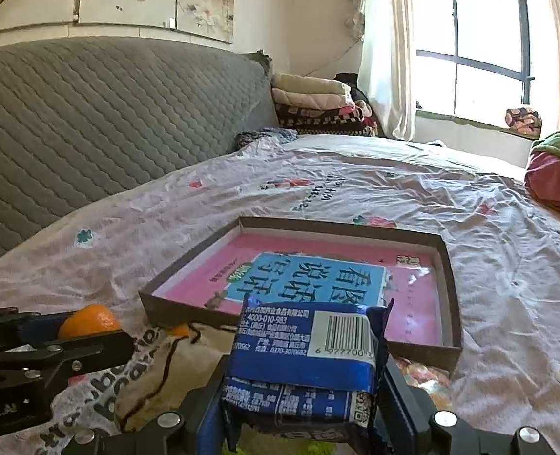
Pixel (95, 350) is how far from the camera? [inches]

4.5

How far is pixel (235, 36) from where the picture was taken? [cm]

176.0

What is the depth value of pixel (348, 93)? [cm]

187.4

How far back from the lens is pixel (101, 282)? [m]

0.359

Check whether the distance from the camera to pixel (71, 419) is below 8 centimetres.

No

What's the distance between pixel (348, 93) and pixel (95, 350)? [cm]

208.5

